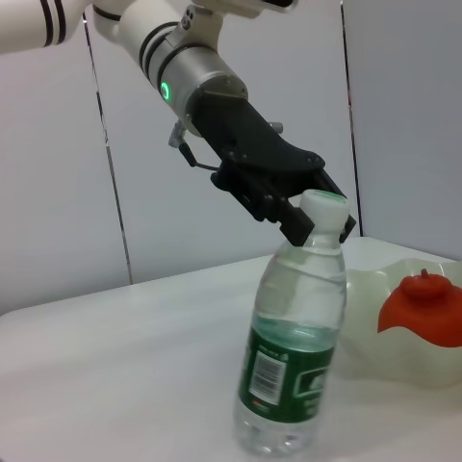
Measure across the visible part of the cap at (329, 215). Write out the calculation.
True span ≈ 3.3 cm
Opposite edges: (299, 204), (346, 222)
Apparent span = √((346 − 299)² + (222 − 204)²) = 50 px
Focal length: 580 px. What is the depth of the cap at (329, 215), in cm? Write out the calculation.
Depth = focal length × true span / apparent span = 580 × 3.3 / 50 = 38.3 cm
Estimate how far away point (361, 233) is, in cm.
104.2
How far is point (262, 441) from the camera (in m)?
0.399
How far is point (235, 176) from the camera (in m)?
0.404
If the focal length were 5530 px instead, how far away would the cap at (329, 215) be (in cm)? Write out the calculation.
Depth = focal length × true span / apparent span = 5530 × 3.3 / 50 = 365.0 cm
